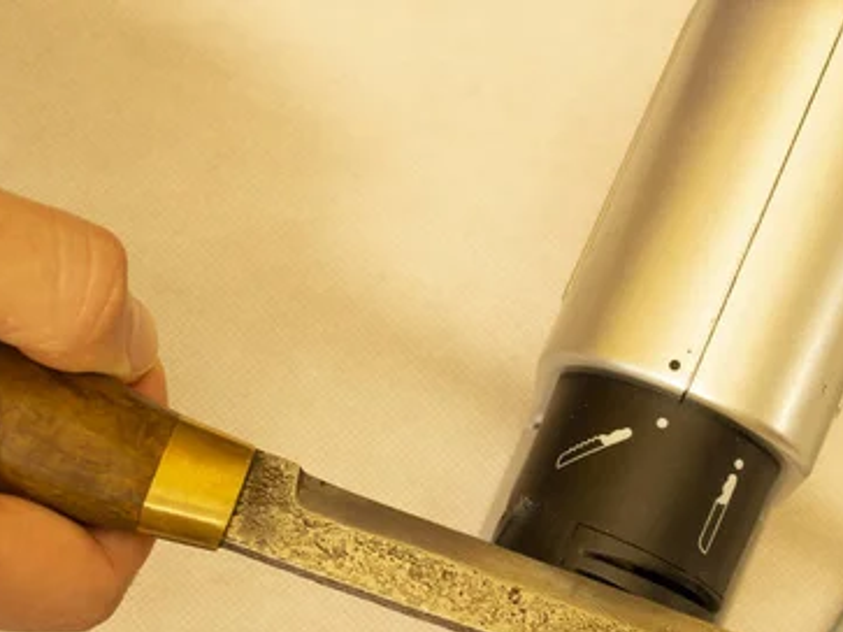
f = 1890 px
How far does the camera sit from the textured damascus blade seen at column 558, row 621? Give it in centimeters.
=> Roughly 35.1 cm.
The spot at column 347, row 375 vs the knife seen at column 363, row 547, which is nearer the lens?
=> The knife seen at column 363, row 547.
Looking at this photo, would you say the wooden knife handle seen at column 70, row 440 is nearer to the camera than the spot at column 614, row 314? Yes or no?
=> Yes.
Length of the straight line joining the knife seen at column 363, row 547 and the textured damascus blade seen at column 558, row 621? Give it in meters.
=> Roughly 0.039 m.
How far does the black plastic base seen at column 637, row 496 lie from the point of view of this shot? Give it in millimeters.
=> Roughly 382 mm.
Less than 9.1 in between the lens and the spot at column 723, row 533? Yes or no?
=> No.
